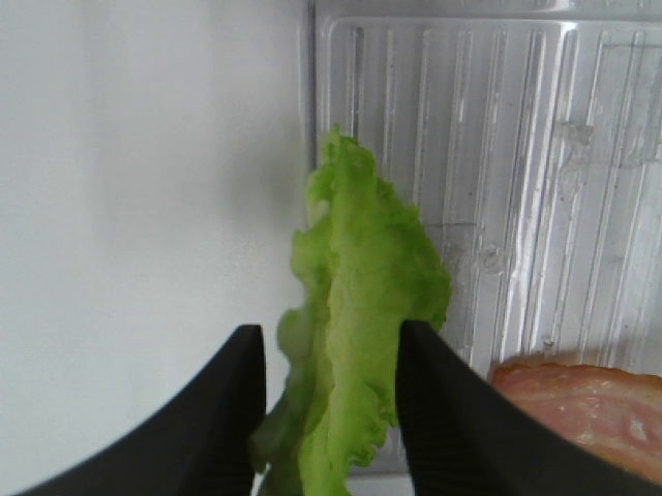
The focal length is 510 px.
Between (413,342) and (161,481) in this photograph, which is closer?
(161,481)

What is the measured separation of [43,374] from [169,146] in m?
0.10

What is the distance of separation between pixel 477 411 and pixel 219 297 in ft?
0.39

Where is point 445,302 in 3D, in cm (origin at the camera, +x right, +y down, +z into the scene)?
(4.1, 2.8, 18.2)

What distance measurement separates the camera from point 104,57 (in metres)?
0.16

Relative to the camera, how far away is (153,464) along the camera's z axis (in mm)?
66

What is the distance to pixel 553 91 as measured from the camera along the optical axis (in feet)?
0.55

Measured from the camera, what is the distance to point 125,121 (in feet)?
0.53

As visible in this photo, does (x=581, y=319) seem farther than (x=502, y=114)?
Yes

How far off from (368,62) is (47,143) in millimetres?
104

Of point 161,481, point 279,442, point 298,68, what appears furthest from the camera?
point 298,68

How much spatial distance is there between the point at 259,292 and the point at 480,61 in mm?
107

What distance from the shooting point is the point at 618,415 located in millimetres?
190

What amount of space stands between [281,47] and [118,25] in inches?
1.91

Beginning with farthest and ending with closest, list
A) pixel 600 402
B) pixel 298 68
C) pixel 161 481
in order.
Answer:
1. pixel 600 402
2. pixel 298 68
3. pixel 161 481

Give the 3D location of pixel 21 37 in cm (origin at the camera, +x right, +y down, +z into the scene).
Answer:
(-9.1, -5.6, 15.2)

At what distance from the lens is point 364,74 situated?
16.2 centimetres

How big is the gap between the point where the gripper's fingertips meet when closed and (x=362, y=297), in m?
0.05

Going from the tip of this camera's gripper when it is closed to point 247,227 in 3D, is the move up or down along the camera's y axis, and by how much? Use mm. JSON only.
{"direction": "up", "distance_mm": 31}

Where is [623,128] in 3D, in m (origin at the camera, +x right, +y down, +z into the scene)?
(0.098, -0.032, 0.173)

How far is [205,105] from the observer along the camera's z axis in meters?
0.16

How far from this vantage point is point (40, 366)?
18.4 centimetres

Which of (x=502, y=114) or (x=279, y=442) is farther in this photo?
(x=502, y=114)

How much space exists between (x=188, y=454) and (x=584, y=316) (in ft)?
0.55

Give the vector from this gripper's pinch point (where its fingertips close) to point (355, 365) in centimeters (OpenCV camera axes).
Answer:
(0.9, 1.5, 4.8)

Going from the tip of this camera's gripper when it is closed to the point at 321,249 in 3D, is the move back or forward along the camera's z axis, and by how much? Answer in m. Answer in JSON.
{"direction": "back", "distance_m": 0.025}

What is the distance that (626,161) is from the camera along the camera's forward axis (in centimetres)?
17.6
